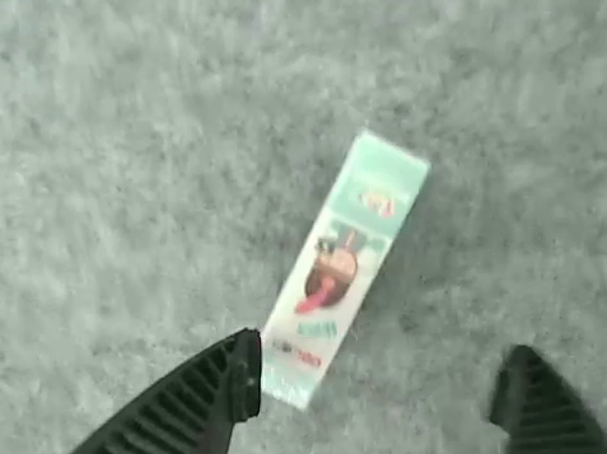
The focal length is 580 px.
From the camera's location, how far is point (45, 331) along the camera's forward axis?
14.3 cm

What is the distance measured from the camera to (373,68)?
132 mm

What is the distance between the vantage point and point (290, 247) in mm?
139

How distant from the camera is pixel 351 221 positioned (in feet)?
0.430

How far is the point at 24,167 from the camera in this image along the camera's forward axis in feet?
0.446

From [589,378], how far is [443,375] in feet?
0.118

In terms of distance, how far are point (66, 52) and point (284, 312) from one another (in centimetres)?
7.7

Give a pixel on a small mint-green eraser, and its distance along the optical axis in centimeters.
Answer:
(350, 266), 13.3 centimeters

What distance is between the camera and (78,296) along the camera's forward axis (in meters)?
0.141

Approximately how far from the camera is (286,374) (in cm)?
14.1

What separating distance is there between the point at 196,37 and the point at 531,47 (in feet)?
0.244

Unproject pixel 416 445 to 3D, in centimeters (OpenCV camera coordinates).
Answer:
(2.9, 5.6, 14.7)

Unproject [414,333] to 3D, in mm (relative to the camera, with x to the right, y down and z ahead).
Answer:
(27, 26, 143)

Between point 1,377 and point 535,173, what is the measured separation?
0.459ft

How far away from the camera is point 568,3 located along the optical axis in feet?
0.427
